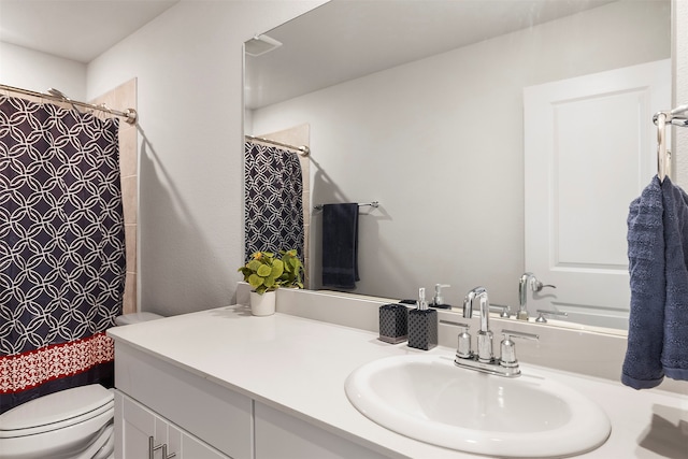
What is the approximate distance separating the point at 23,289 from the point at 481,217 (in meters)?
1.92

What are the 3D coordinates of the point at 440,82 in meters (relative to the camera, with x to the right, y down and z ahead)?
(0.29, -0.44, 1.20)

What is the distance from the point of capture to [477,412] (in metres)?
0.87

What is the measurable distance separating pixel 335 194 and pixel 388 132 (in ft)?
0.99

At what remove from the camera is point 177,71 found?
2.08 metres

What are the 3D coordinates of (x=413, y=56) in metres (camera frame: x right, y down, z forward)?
(0.22, -0.55, 1.26)

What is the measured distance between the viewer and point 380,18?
1.33 metres

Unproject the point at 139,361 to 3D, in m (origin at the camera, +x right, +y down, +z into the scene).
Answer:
(-0.61, 0.40, 1.19)

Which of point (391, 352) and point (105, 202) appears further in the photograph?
point (105, 202)

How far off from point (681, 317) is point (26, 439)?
2063 millimetres

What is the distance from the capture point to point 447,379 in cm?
92

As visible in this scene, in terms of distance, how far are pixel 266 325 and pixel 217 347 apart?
265 mm

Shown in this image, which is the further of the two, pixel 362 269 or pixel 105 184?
pixel 105 184

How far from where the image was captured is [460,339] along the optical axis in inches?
37.3

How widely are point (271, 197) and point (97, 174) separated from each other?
3.30 ft

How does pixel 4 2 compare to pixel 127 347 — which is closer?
pixel 127 347

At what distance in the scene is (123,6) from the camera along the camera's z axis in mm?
2127

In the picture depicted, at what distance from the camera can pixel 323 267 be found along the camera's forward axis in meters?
1.50

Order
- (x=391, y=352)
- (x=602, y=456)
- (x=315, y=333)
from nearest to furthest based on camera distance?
(x=602, y=456)
(x=391, y=352)
(x=315, y=333)

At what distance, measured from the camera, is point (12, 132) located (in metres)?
1.74

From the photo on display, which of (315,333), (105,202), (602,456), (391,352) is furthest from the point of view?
(105,202)

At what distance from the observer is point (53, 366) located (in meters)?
1.84

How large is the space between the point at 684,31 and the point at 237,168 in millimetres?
1514
